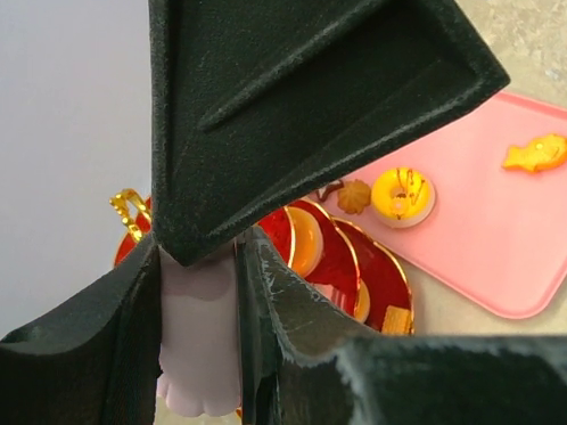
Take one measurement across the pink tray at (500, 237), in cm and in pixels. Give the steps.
Actual size ≈ 21.9 cm
Edges: (427, 271), (532, 100)
Size in the image = √((532 − 427)² + (271 − 100)²) = 201 px
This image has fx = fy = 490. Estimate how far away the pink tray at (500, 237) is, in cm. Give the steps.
Depth = focal length × actual size / size in the image = 490 × 21.9 / 201 = 53.4 cm
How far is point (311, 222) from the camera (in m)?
0.446
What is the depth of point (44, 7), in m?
0.646
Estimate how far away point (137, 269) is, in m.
0.106
